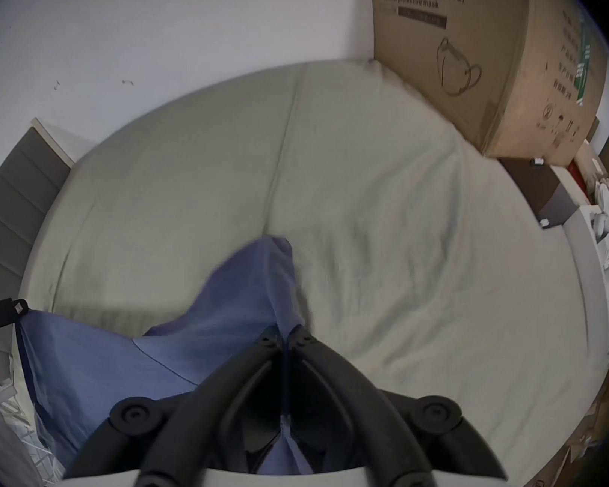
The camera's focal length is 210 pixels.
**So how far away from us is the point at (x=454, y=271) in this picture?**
20.9 cm

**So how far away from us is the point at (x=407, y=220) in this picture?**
24.4 cm

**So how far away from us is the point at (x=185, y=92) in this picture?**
57.6 cm

